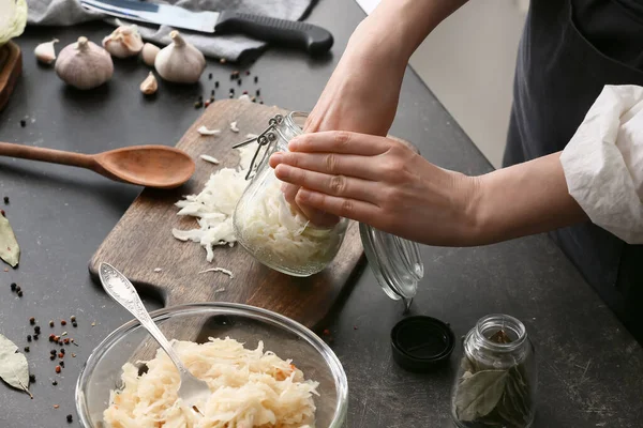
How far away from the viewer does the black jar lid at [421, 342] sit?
109.0cm
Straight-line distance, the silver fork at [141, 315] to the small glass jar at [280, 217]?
19.6cm
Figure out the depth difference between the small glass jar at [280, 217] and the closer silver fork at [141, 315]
15.5cm
